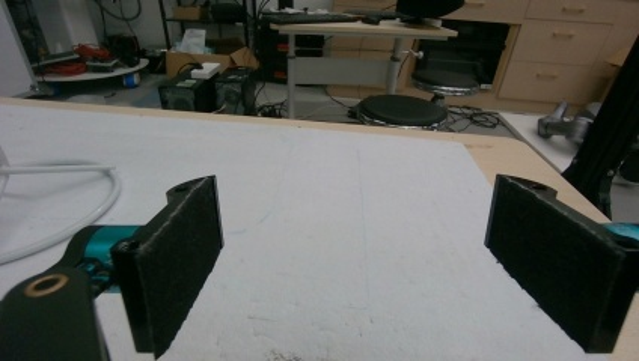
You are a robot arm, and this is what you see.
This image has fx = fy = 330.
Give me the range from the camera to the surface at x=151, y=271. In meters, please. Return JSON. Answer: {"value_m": 0.063}
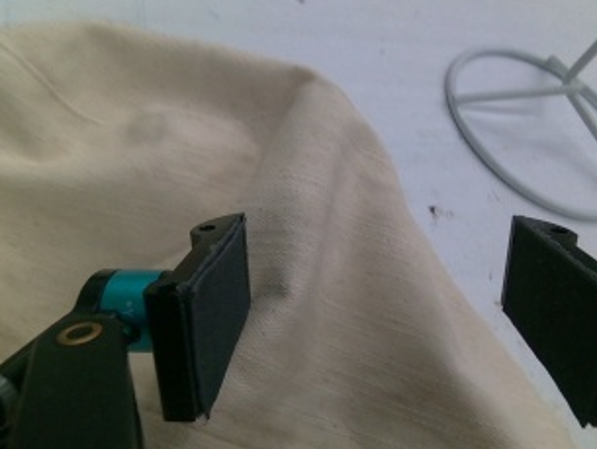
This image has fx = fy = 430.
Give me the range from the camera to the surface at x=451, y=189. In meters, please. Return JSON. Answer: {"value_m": 0.208}
